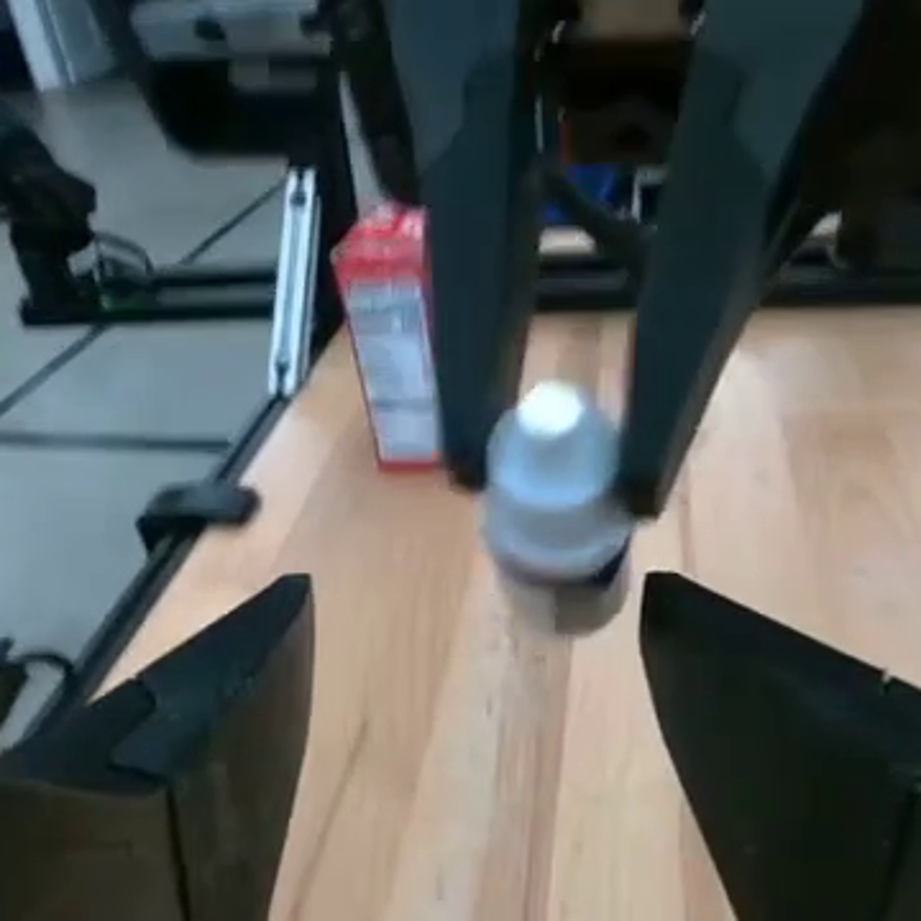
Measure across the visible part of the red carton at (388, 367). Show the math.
Actual span ≈ 12.9 cm
Edges: (376, 209), (397, 469)
Span in pixels = sqrt((397 - 376)^2 + (469 - 209)^2) = 261 px
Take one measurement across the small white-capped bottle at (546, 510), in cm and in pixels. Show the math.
Actual span ≈ 1.4 cm
Edges: (481, 521), (612, 499)
Span in pixels = sqrt((612 - 481)^2 + (521 - 499)^2) = 133 px
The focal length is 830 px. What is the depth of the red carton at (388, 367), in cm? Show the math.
Depth = focal length * actual span / span in pixels = 830 * 12.9 / 261 = 41.0 cm
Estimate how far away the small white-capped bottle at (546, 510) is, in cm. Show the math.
Depth = focal length * actual span / span in pixels = 830 * 1.4 / 133 = 8.7 cm
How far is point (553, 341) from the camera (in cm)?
53.6
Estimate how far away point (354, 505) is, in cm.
41.7
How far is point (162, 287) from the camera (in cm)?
67.3
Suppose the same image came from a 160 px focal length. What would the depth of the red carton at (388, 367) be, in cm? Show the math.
Depth = focal length * actual span / span in pixels = 160 * 12.9 / 261 = 7.9 cm
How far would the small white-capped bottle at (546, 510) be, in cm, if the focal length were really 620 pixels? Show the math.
Depth = focal length * actual span / span in pixels = 620 * 1.4 / 133 = 6.5 cm
